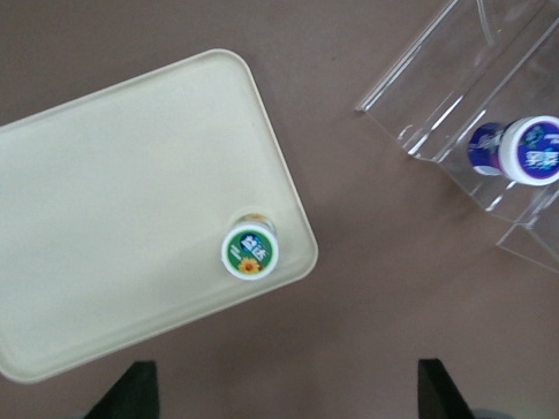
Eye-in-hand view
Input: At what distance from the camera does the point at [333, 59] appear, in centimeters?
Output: 48.3cm
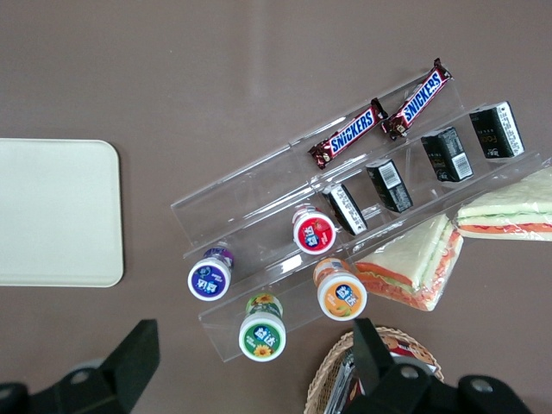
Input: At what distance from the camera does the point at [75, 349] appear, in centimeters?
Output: 63.2cm
